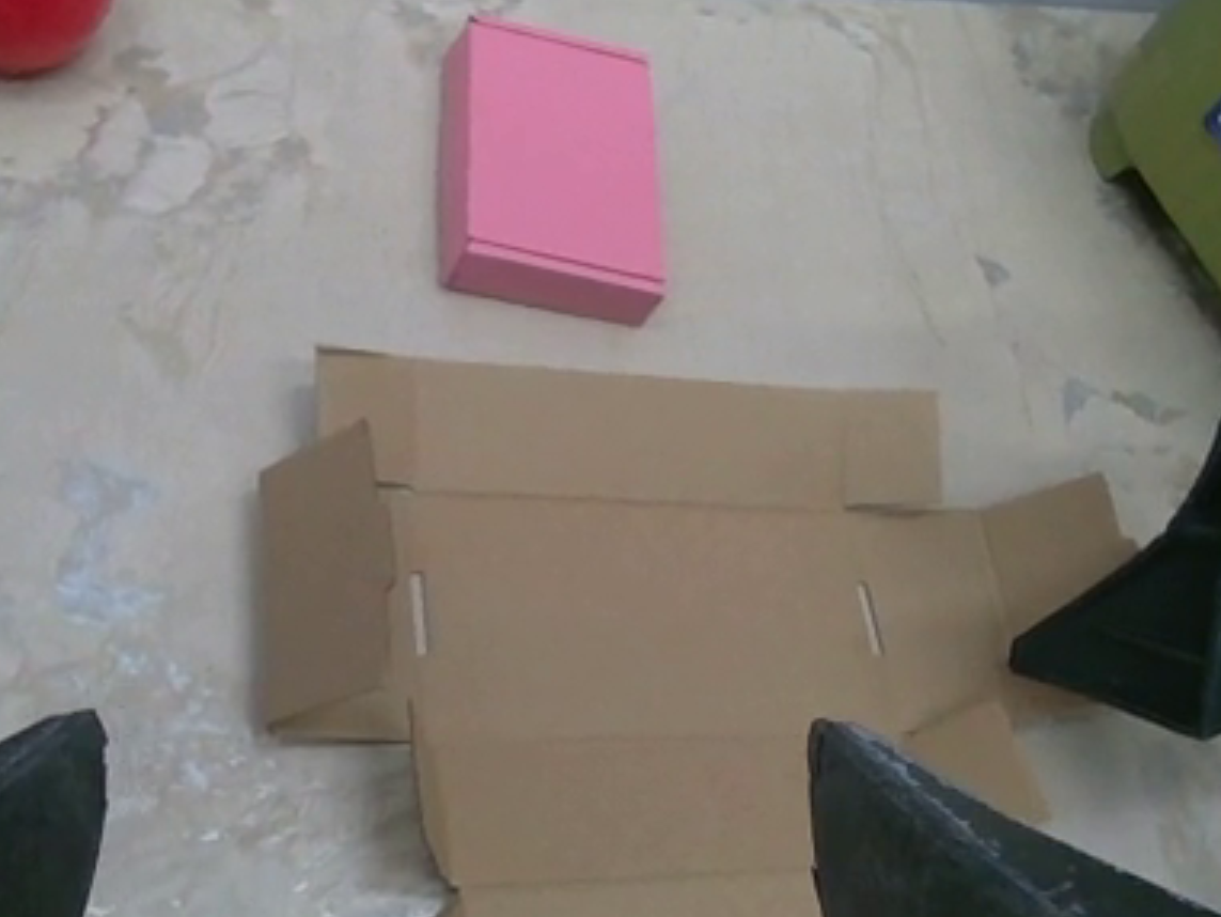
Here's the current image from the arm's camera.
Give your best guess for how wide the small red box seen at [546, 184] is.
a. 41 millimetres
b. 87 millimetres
b

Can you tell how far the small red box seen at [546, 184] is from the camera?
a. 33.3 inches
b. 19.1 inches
b

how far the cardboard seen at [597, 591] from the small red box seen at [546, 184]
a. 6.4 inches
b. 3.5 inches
a

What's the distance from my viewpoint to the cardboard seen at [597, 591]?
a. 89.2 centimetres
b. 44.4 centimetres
b

